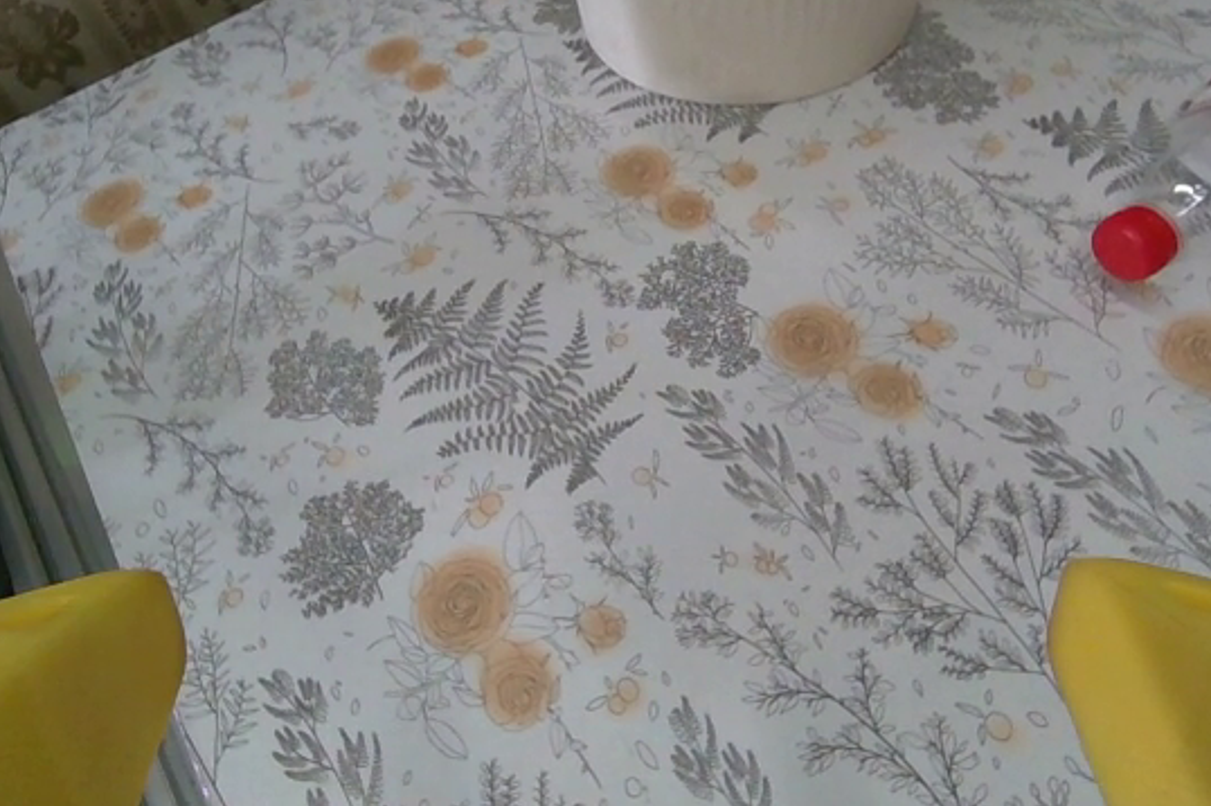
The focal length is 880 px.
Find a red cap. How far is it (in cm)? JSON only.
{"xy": [1135, 242], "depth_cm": 38.1}
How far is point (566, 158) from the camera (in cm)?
51.5
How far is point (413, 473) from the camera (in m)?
0.40
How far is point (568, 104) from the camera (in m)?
0.55
